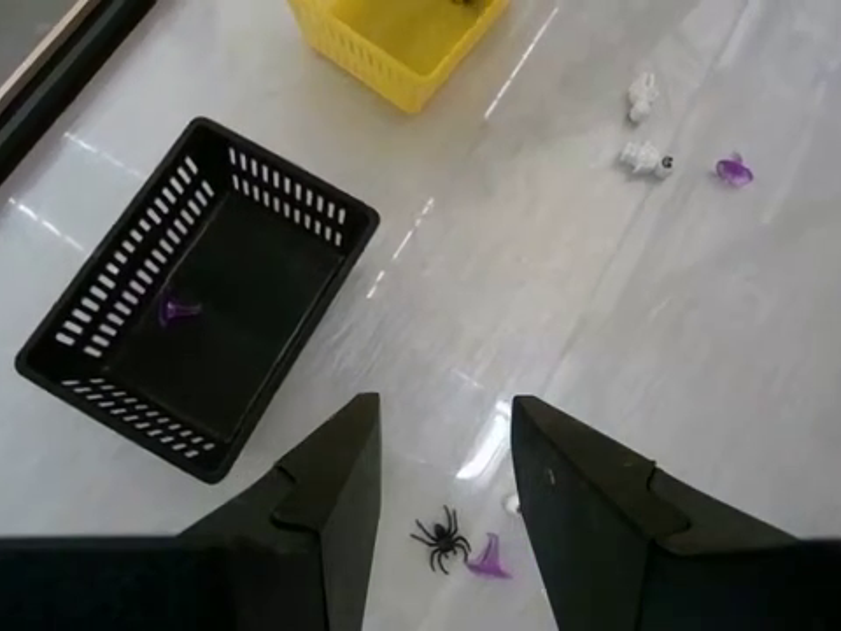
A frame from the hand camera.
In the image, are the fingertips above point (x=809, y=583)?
yes
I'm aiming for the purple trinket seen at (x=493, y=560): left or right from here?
right
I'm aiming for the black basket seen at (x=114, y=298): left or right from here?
left
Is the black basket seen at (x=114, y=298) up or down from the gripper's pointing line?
down
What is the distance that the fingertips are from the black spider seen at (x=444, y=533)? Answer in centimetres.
approximately 22 centimetres
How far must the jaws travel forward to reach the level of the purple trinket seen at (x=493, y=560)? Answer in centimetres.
approximately 15 centimetres
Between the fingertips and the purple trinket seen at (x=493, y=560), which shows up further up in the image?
the fingertips
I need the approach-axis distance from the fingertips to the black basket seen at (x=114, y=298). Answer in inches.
approximately 7 inches
